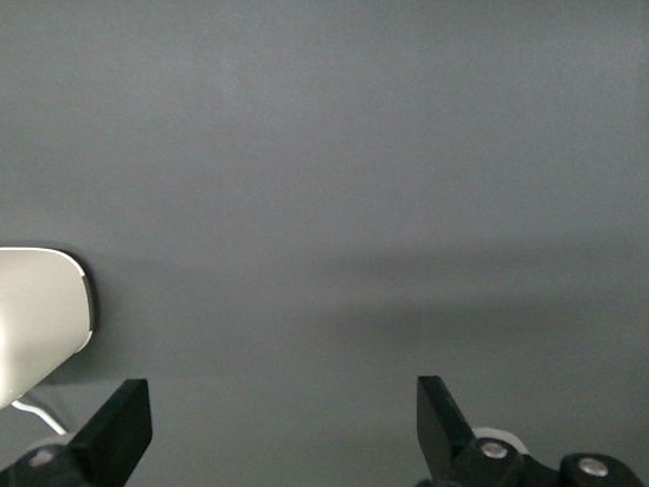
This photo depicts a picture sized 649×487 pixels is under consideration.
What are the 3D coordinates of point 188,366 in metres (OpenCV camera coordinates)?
(-0.172, 0.156, 0.579)

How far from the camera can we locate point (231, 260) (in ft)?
1.802

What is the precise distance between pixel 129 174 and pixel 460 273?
1.333ft

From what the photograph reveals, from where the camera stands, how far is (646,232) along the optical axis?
0.539 metres

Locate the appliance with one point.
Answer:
(2, 322)

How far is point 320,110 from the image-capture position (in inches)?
20.16

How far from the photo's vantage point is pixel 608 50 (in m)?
0.497

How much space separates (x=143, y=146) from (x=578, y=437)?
25.52 inches

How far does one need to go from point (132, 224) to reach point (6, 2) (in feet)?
0.905

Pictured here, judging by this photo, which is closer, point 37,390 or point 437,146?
point 437,146

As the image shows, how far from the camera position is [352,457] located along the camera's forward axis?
60.4 centimetres

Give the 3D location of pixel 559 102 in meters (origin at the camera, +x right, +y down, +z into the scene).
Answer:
(0.261, -0.157, 0.509)

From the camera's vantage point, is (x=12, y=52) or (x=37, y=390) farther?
(x=37, y=390)

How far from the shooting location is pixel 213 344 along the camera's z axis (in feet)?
1.877

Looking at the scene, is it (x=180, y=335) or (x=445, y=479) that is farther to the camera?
(x=180, y=335)

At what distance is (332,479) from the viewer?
24.06 inches

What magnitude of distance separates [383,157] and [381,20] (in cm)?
14.6

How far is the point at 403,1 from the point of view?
48.7cm
